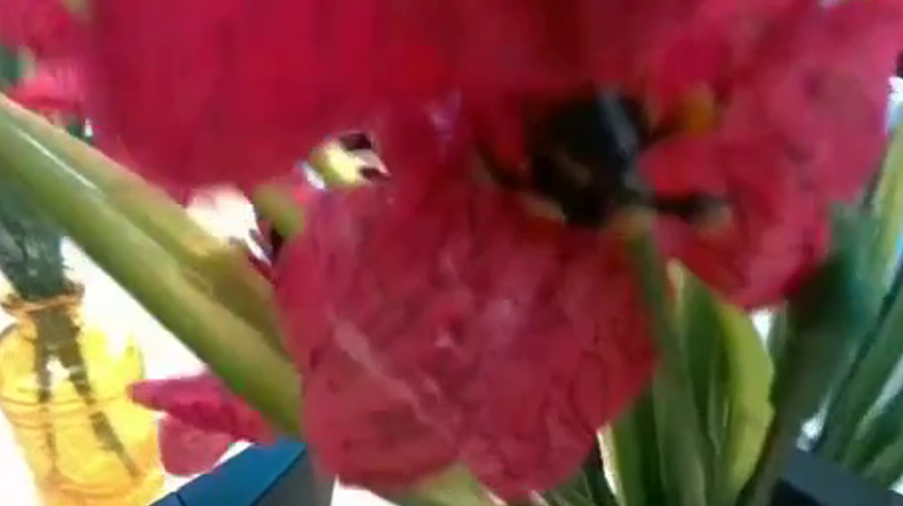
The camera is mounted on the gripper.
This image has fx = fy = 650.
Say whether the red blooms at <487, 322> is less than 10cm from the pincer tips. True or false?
True.
